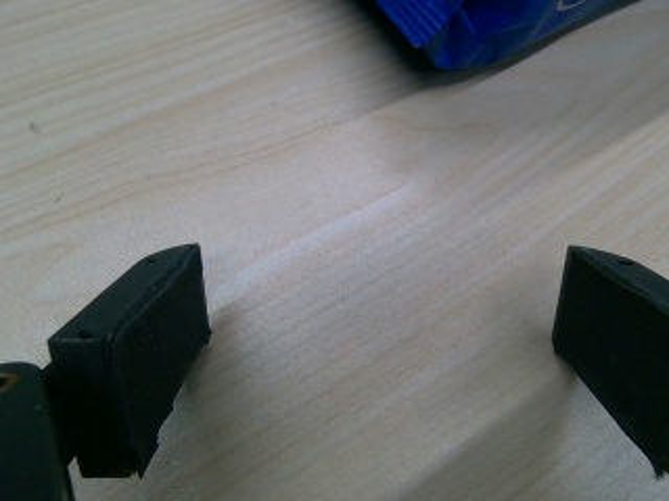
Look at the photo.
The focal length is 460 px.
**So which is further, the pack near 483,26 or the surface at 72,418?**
pack near 483,26

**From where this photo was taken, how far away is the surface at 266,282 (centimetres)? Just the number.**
11.1

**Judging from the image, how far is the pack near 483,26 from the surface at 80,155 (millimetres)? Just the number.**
120

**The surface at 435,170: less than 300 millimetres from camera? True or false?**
true

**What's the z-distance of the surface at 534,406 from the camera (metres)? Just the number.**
0.096

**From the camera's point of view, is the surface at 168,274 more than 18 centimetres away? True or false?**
false

